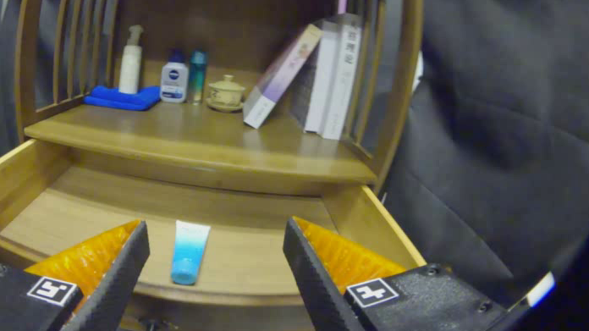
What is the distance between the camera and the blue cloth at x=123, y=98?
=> About 17.6 inches
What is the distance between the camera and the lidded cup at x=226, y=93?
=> About 21.6 inches
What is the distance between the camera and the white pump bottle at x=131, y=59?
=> About 19.6 inches
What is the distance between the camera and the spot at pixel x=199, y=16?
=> About 20.7 inches
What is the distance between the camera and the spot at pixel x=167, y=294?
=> About 8.5 inches
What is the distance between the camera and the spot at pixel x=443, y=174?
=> About 32.4 inches
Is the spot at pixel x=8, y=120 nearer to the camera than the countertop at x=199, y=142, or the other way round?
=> The countertop at x=199, y=142
